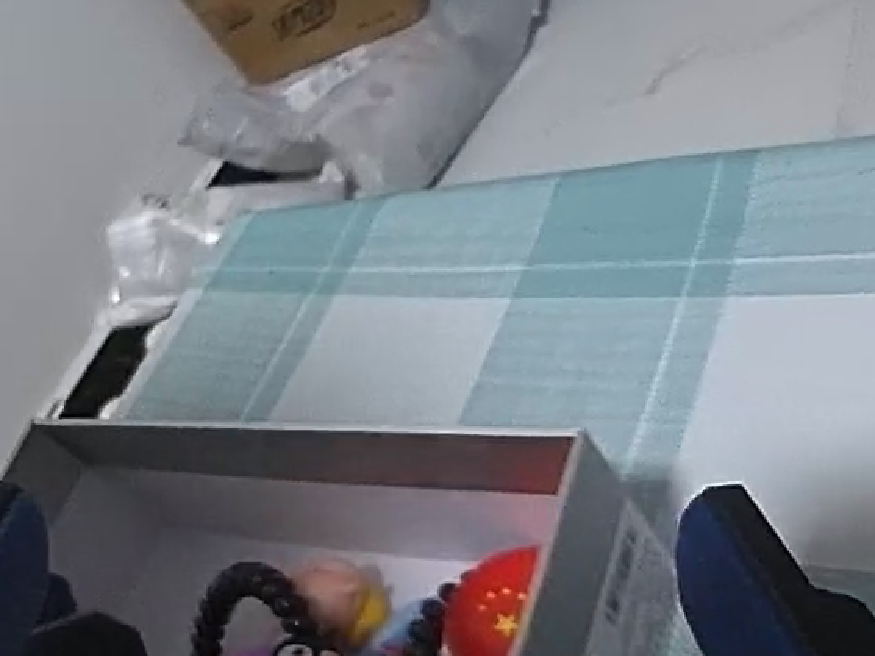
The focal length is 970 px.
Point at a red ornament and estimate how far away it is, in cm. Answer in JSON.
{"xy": [482, 620], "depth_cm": 19.1}
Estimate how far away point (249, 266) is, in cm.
38.9
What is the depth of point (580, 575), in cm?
16.0
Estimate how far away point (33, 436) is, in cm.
27.3
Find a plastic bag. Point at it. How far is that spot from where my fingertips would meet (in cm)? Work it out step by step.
Where the fingertips would meet: pixel (375, 499), depth ≈ 12.9 cm
Plastic bag: pixel (386, 113), depth ≈ 106.9 cm
Forward = object depth - fingertip depth = 106.9 - 12.9 = 94.0 cm
Right of the fingertips ≈ 2.1 cm
Down from the fingertips ≈ -17.1 cm
Distance = sqrt(forward^2 + right^2 + down^2) = sqrt(94.0^2 + 2.1^2 + (-17.1)^2) = 95.6 cm
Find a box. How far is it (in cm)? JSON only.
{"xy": [152, 506], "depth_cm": 29.4}
